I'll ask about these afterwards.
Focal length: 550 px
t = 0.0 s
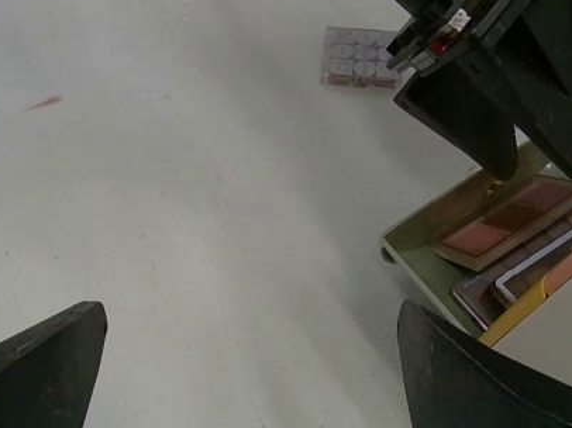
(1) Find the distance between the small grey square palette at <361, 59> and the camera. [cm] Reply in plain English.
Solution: Around 51.2 cm.
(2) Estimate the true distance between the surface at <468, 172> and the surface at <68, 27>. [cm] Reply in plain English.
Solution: It's about 40.2 cm.
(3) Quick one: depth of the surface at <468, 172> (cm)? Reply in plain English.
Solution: 45.5 cm from the camera.
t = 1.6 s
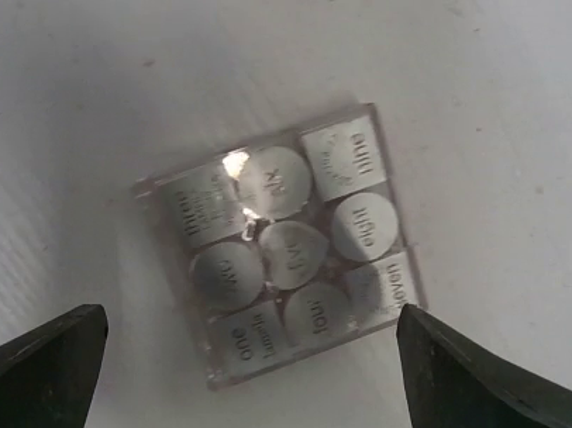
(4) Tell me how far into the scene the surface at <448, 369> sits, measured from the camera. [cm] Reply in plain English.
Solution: 10.6 cm from the camera.
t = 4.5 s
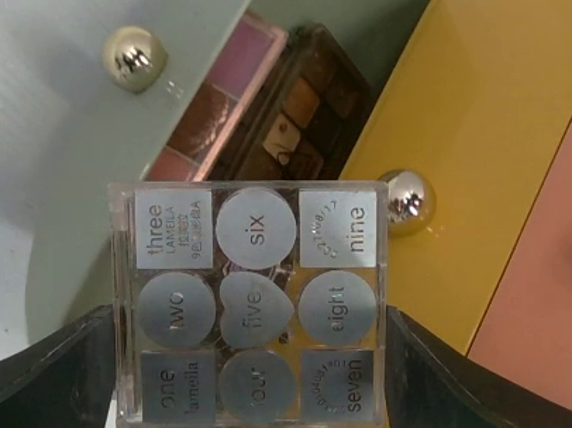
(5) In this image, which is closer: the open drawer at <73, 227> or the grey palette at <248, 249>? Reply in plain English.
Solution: Pretty sure it's the grey palette.
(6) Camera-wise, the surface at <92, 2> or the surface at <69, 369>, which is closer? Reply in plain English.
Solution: The surface at <69, 369> sits closer.
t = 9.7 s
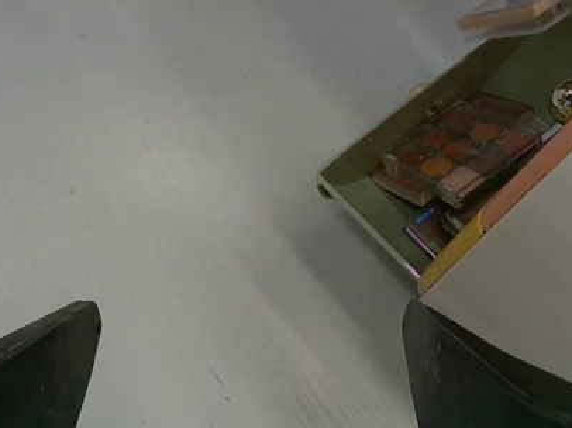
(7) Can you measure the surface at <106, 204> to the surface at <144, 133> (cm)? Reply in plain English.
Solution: Looks like 6.4 cm.
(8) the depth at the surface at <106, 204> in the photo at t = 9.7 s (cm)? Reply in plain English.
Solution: 38.8 cm.
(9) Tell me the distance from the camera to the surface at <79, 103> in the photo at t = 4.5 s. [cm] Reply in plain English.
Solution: I'd say 24.7 cm.
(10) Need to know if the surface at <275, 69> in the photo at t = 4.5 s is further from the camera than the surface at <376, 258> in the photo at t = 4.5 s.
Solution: Yes.
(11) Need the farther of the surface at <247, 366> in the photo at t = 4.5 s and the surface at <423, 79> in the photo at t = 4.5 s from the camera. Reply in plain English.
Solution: The surface at <423, 79> in the photo at t = 4.5 s.
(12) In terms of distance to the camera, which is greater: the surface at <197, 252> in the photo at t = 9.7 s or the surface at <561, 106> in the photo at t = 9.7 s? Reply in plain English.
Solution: I'd go with the surface at <197, 252> in the photo at t = 9.7 s.
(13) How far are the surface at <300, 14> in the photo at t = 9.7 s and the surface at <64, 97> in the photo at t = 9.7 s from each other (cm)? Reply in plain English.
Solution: About 20.2 cm.
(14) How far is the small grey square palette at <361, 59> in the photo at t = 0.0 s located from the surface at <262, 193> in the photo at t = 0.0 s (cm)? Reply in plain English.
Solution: 16.6 cm
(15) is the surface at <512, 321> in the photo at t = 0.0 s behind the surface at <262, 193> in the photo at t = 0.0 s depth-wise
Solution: No.
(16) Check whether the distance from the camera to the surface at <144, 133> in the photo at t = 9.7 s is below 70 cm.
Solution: Yes.
